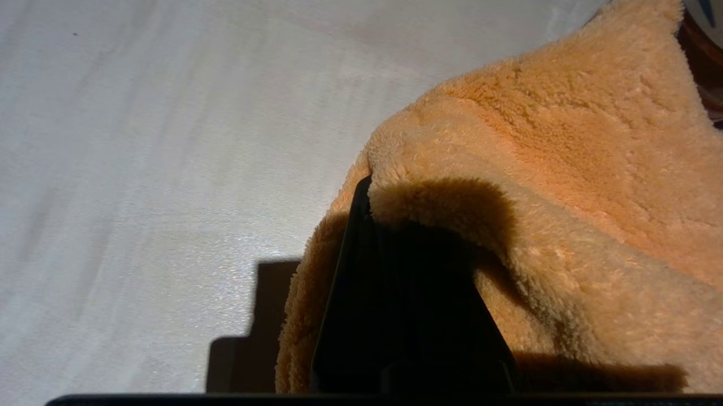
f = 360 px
- distance from camera to the point at (65,18) in millimetres? Answer in JSON.
- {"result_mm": 170}
- distance from camera to the point at (256,183) in millimetres? Answer in JSON.
- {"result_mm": 162}
- distance from camera to the point at (125,233) in millimetres? Answer in JSON.
- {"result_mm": 155}
- distance from camera to the point at (36,27) in millimetres? Answer in JSON.
- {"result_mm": 168}
- distance from camera to the point at (42,252) in millimetres? Answer in JSON.
- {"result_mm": 151}
- distance from camera to the point at (128,116) in millimetres? Answer in JSON.
- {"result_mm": 164}
- What distance is the point at (43,258) from the camera at in millimetres? Answer in JSON.
- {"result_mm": 150}
- how far away is the point at (36,27) from the point at (128,116)
I need it in millimetres. Answer in JSON.
- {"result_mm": 61}
